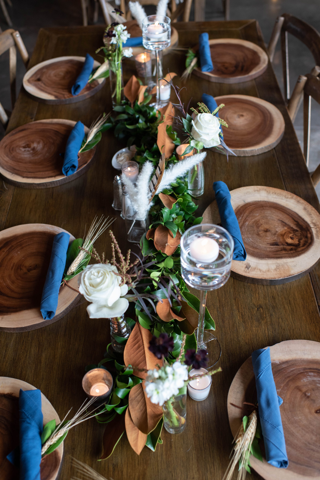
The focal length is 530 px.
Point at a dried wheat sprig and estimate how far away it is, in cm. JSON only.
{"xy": [70, 424], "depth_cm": 110.7}
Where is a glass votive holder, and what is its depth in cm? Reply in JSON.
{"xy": [199, 384], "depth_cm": 113.6}
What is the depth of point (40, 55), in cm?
228.1
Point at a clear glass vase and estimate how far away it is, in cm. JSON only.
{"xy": [176, 412], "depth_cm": 105.5}
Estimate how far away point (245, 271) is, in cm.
135.4
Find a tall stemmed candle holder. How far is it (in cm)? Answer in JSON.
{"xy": [206, 263], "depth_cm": 101.9}
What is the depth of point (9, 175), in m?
1.652
